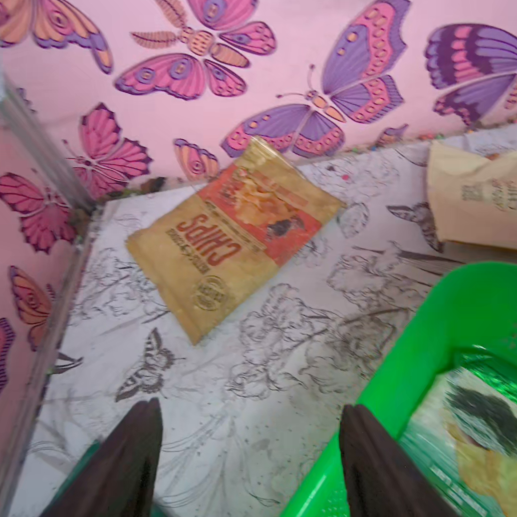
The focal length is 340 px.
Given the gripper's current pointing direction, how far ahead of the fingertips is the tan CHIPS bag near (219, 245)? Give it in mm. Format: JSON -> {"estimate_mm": 369}
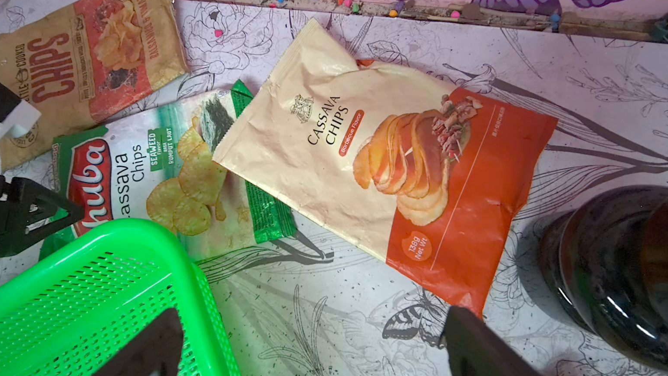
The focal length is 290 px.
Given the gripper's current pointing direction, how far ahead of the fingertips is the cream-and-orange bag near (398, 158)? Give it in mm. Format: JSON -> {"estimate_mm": 205}
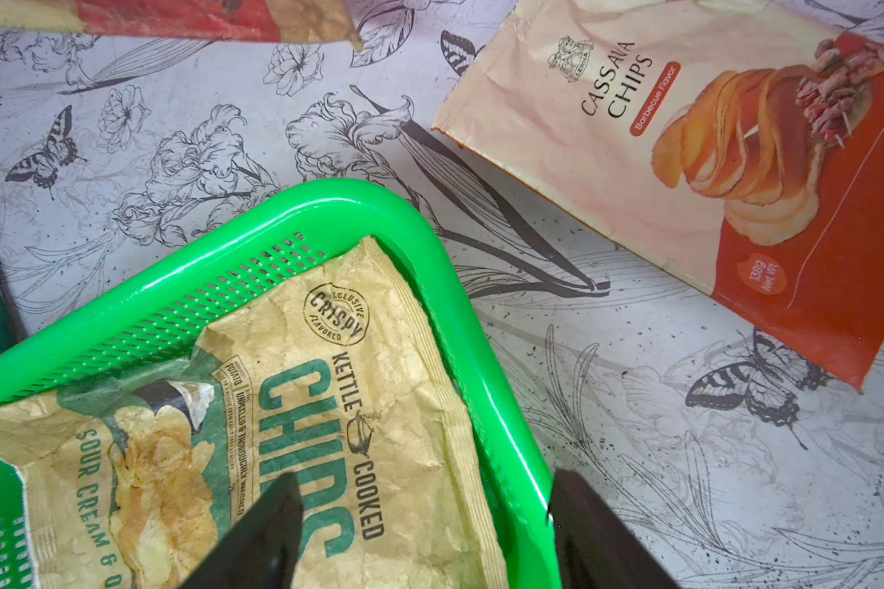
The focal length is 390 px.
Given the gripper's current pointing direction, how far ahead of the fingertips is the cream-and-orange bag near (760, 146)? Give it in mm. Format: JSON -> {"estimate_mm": 189}
